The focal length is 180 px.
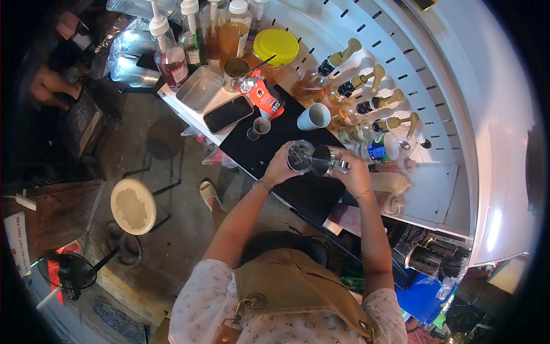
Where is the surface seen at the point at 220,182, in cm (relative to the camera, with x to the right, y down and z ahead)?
(-35.4, 8.5, 122.7)

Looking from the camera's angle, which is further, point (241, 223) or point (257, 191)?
point (257, 191)

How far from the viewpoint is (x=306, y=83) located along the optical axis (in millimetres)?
470

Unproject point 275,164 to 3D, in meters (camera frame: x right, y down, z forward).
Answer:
(0.015, -0.015, 0.493)

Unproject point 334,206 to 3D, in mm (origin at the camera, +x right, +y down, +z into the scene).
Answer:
(242, 134, 625)

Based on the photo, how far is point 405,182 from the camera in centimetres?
41.9

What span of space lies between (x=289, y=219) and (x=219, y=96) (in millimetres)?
1090

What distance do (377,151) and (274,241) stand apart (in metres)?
0.411

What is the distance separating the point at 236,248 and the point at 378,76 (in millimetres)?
459

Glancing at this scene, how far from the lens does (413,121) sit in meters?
0.300

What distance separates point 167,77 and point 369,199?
2.055 ft

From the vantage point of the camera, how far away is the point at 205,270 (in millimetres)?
244

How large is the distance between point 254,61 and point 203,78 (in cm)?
16.6

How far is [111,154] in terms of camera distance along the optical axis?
3.194 feet

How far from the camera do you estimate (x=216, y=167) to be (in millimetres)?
1254

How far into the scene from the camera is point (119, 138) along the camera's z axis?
3.264 ft

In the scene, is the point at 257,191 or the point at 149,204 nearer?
the point at 257,191

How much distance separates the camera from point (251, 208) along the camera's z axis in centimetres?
40.7

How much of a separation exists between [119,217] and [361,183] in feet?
3.451

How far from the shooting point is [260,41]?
0.374 metres
